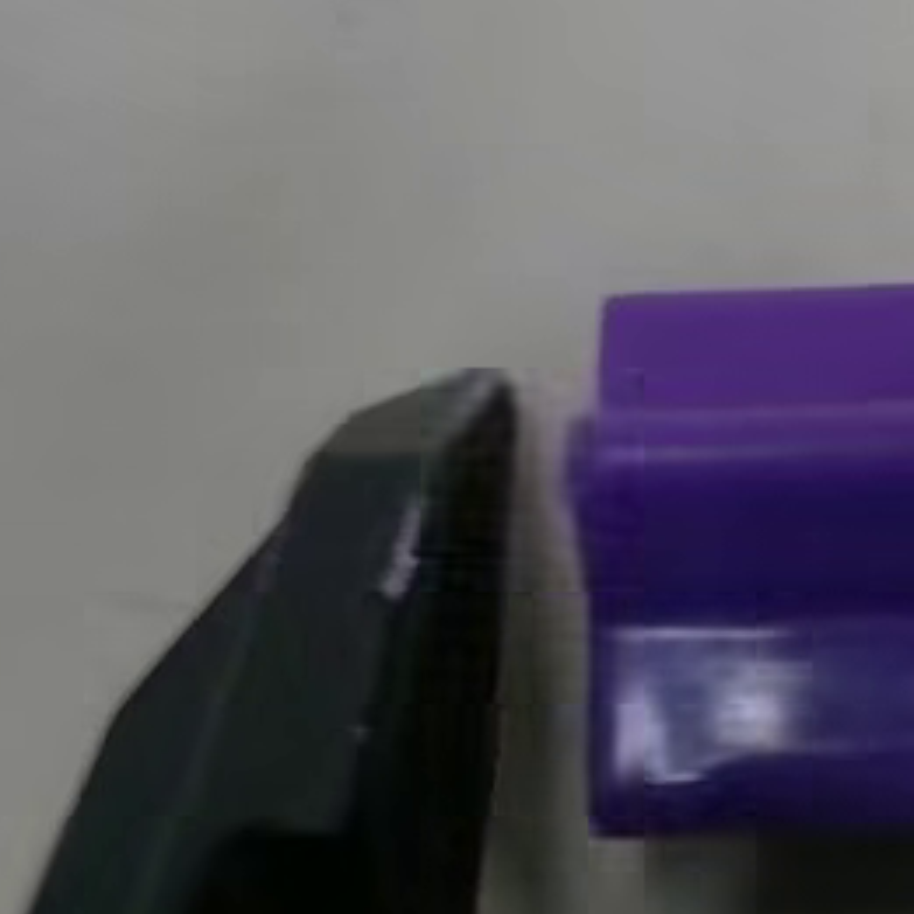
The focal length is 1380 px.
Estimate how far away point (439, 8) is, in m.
0.131
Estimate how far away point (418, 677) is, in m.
0.071
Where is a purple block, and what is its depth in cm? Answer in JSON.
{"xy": [852, 541], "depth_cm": 7.6}
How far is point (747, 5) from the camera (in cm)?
12.8
